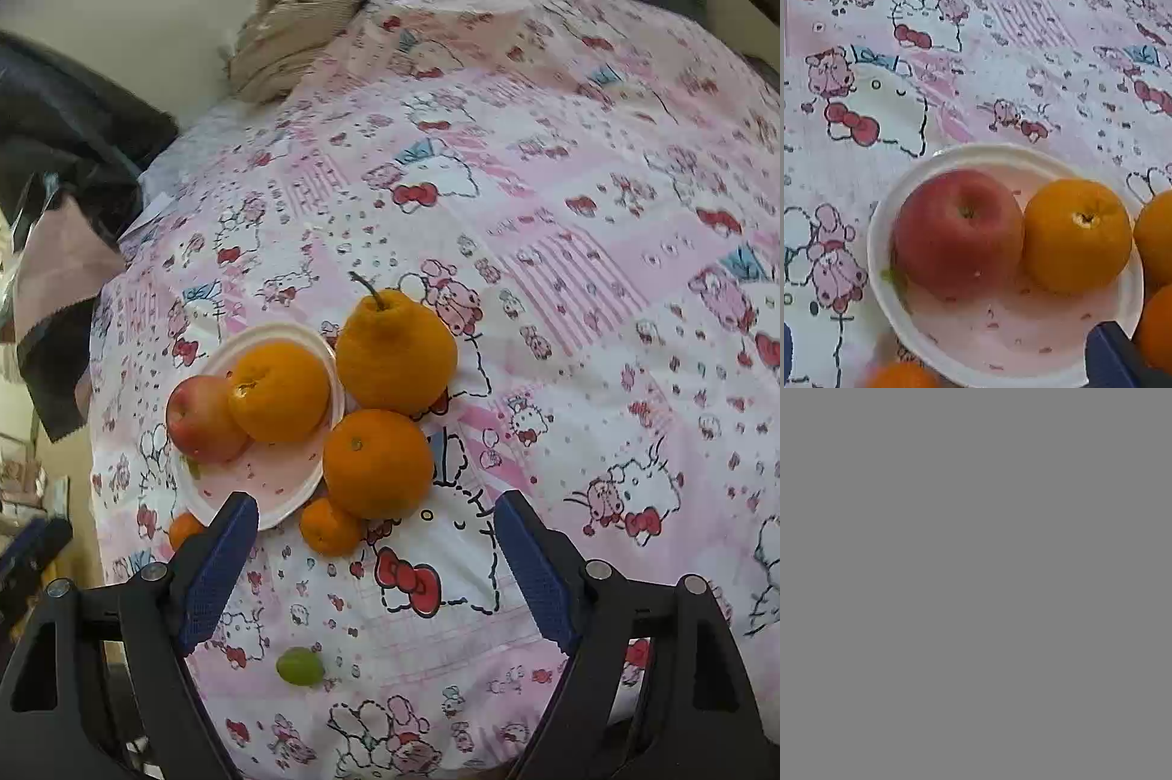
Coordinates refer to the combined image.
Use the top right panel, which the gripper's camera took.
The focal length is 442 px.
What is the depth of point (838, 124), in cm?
36.3
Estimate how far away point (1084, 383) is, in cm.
24.7
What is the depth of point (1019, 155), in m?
0.356
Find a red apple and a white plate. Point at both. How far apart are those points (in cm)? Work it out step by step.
Red apple: pixel (958, 233), depth ~ 25.5 cm
White plate: pixel (1028, 358), depth ~ 27.7 cm
Offset in the image plane ~ 9.8 cm
Depth offset = 27.7 - 25.5 = 2.2 cm
Total distance = sqrt(offset in the image plane**2 + depth offset**2) = sqrt(9.8**2 + 2.2**2) = 10.0 cm
